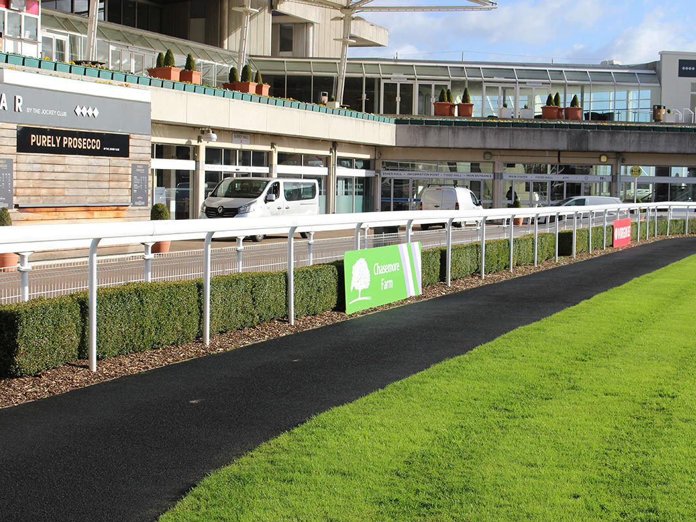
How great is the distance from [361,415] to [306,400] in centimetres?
75

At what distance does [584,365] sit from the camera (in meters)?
7.76

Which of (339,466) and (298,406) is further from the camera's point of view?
(298,406)

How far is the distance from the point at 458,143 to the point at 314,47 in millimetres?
13069

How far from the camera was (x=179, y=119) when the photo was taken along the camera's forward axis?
26.2 metres

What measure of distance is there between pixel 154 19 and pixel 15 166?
27.0 m

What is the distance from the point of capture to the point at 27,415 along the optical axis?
19.8ft

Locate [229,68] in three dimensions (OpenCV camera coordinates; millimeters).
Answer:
(-5327, -8667, 36133)

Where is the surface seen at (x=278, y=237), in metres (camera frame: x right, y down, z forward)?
(-2.31, -0.80, 26.82)

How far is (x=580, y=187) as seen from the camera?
43.3 m

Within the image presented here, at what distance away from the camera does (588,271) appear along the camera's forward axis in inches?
694

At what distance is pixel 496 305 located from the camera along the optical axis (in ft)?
40.6

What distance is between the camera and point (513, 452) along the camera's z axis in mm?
5216

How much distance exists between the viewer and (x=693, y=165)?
43084 mm

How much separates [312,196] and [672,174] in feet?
81.5

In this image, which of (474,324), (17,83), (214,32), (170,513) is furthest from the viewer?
(214,32)

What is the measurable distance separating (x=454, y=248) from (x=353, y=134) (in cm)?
2317

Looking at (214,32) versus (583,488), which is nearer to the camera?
(583,488)

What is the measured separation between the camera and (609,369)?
7.59m

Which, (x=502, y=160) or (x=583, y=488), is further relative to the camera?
(x=502, y=160)

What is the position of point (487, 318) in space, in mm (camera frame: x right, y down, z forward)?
(1916, 792, 11009)

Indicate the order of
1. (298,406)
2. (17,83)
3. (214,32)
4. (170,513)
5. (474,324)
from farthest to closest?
(214,32)
(17,83)
(474,324)
(298,406)
(170,513)

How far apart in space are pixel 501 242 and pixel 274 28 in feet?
117
